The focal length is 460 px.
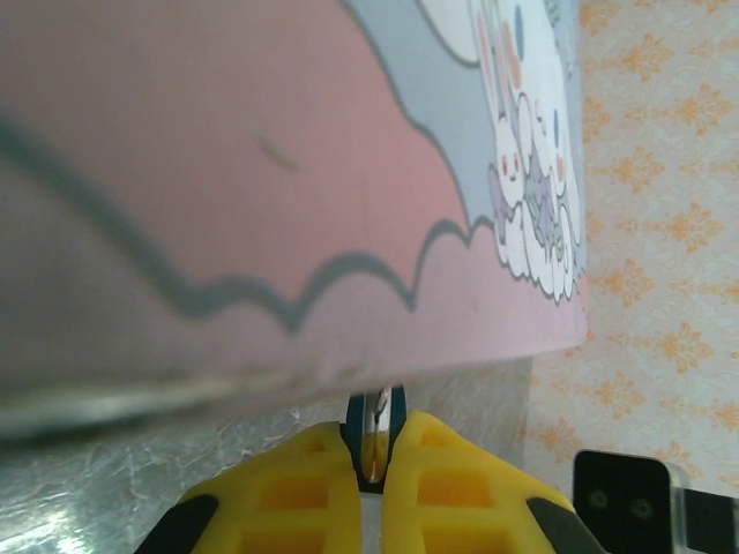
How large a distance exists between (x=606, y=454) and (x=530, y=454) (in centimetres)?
43.8

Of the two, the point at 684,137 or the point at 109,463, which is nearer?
the point at 109,463

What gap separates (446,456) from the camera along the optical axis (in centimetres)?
7.4

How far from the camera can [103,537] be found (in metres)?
0.10

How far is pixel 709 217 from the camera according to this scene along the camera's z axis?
1.727ft

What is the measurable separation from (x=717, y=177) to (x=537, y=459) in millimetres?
409

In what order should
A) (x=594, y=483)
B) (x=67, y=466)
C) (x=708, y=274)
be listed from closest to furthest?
(x=67, y=466)
(x=594, y=483)
(x=708, y=274)

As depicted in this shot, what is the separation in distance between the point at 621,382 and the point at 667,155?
11.23 inches

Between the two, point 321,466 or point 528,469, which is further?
point 528,469

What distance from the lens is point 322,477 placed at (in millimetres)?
70

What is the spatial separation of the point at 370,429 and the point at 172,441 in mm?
68

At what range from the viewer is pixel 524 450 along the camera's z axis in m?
0.56

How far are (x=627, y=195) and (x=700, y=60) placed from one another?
0.17 m

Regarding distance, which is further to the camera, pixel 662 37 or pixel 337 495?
pixel 662 37

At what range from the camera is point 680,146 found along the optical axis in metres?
0.55

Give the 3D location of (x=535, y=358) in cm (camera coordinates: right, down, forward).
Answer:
(23.0, 10.8, 60.8)

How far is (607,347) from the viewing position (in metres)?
0.57

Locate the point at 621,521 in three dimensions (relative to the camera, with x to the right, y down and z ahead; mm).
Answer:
(112, 105, 194)

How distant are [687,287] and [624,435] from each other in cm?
19.4

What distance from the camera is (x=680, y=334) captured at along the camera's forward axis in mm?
533

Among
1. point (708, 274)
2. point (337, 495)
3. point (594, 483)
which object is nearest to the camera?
point (337, 495)

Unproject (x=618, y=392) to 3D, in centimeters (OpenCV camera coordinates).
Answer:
(31.6, 14.3, 56.0)

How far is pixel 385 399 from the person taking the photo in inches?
3.13
